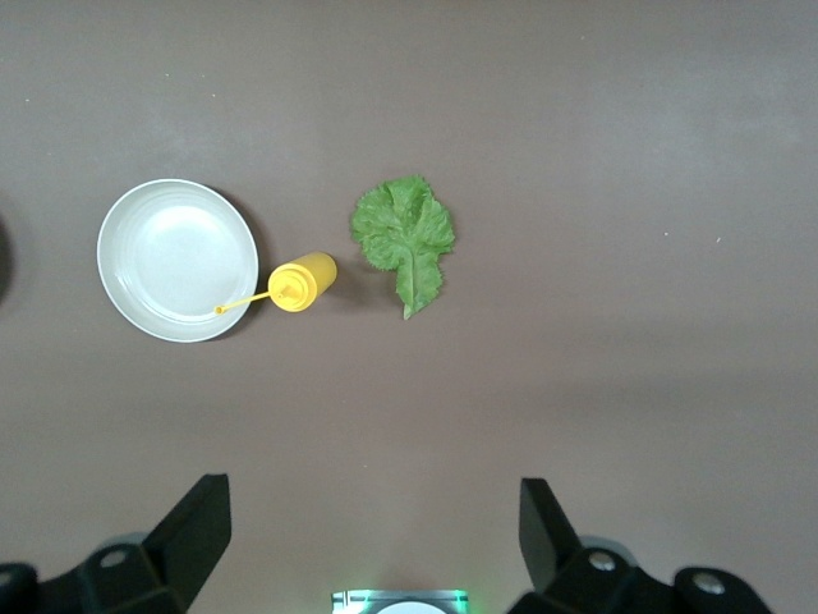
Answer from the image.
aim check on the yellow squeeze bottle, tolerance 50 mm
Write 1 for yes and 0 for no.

0

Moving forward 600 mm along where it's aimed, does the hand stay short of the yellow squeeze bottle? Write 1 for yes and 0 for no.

0

